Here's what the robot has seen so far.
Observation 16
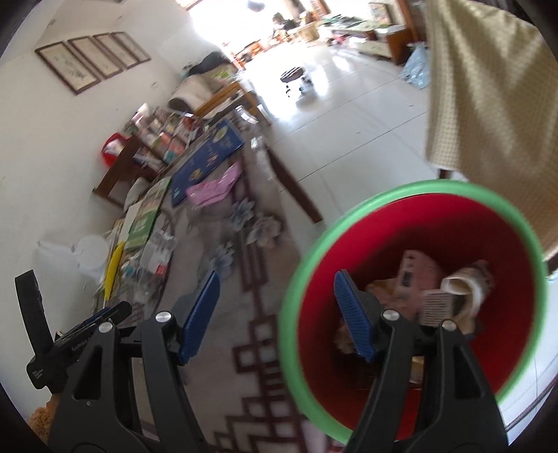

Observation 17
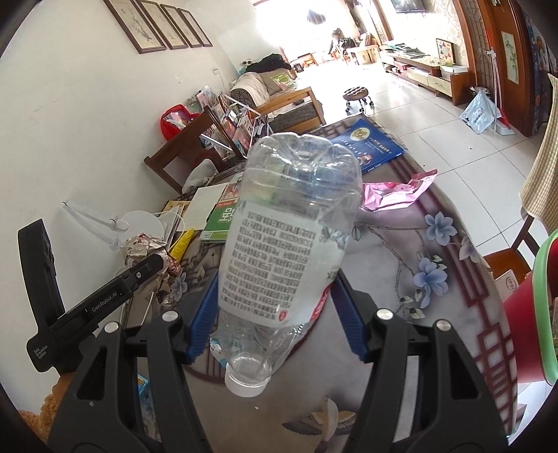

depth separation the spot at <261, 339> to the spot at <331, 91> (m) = 2.835
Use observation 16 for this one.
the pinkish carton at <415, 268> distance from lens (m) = 0.233
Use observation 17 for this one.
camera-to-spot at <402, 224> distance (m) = 0.315
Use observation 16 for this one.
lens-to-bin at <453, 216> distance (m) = 0.165
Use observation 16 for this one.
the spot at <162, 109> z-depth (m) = 1.588
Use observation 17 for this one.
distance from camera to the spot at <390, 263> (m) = 0.288
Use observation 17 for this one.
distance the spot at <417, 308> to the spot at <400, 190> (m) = 0.189
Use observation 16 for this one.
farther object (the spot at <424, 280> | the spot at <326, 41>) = spot at <326, 41>
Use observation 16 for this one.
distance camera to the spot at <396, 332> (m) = 0.062
